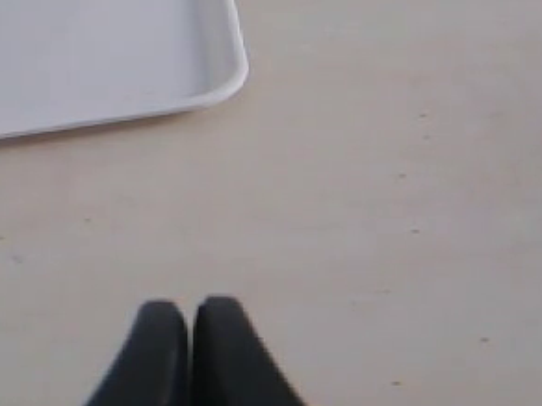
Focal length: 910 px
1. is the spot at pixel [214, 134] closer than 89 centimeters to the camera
yes
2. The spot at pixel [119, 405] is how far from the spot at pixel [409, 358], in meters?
roughly 0.254 meters
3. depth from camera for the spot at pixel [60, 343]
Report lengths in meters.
Roughly 0.347 meters from the viewpoint.
